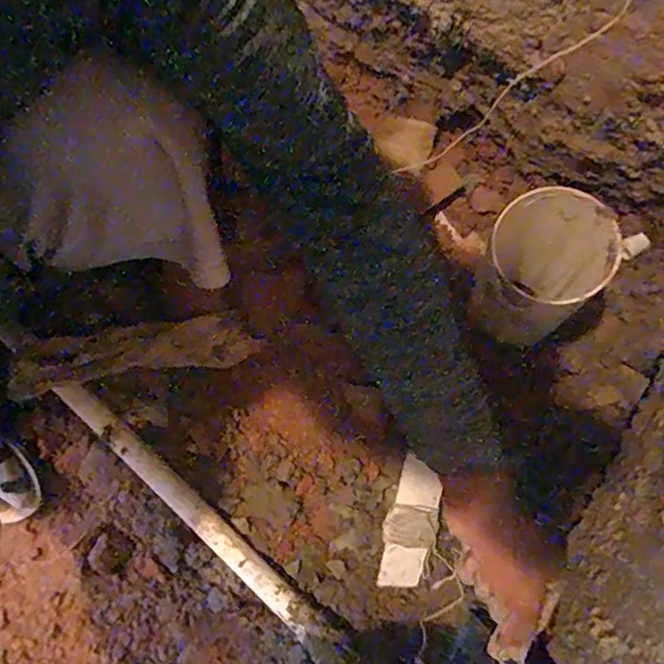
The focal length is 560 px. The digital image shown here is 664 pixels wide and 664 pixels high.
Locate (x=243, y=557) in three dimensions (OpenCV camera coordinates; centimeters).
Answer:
(-8.3, 21.1, 52.4)

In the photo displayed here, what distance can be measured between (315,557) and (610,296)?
1.366 ft

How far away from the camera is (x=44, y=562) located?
1.952 feet

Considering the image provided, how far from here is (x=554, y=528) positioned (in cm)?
52.9

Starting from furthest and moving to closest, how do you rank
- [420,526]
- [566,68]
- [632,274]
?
1. [632,274]
2. [420,526]
3. [566,68]

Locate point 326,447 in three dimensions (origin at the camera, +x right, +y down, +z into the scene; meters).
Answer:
(-0.005, 0.118, 0.572)

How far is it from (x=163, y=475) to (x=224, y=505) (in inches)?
2.65

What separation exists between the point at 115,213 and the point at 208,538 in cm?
30.6

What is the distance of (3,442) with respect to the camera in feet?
1.958

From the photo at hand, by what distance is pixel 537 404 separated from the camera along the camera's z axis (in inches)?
22.08

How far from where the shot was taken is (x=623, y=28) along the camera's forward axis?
400 millimetres

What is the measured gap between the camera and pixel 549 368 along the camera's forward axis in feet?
1.854

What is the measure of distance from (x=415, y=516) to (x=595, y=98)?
40.8 centimetres

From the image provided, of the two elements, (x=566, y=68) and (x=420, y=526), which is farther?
(x=420, y=526)

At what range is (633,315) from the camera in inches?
23.94

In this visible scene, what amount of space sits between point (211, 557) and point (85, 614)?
0.153 m

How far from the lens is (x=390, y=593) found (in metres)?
0.558

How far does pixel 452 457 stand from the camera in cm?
56.7

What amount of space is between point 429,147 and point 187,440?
43.1 cm

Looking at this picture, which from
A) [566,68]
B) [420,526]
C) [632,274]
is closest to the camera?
[566,68]

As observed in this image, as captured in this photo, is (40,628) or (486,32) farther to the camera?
(40,628)

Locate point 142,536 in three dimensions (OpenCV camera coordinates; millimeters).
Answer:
(-193, 209, 571)

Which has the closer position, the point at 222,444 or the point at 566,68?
the point at 566,68
